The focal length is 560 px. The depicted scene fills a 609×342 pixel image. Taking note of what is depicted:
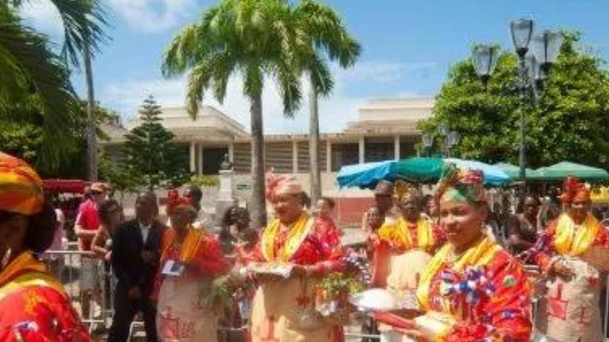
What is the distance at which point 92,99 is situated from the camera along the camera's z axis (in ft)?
83.0

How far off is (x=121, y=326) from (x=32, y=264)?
14.2ft

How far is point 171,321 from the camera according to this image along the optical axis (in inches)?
241

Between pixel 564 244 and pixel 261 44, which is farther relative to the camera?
pixel 261 44

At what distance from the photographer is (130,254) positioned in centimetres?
628

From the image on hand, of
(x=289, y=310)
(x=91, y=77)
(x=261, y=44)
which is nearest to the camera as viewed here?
(x=289, y=310)

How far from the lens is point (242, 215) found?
10.0 metres

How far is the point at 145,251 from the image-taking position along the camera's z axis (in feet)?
20.5

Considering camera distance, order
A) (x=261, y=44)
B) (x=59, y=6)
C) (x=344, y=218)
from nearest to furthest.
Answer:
1. (x=59, y=6)
2. (x=261, y=44)
3. (x=344, y=218)

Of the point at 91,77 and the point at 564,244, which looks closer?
the point at 564,244

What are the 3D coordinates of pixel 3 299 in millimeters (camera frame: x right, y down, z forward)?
(-958, 413, 1768)

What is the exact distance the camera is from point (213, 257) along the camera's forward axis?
618 cm

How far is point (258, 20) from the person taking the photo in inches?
788

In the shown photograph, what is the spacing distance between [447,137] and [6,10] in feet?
56.1

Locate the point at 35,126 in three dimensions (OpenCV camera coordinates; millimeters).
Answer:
(-12667, -2042, 26798)

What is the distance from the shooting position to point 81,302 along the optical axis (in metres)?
8.50

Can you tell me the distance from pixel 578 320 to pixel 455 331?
3919 mm

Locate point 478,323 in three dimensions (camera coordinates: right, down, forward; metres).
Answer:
(0.83, 0.73, 2.61)

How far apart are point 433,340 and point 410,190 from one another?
4.40 meters

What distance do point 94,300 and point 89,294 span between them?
6.4 inches

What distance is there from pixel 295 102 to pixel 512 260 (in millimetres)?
18523

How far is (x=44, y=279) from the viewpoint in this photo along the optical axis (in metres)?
1.90

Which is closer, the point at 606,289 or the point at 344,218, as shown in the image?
the point at 606,289
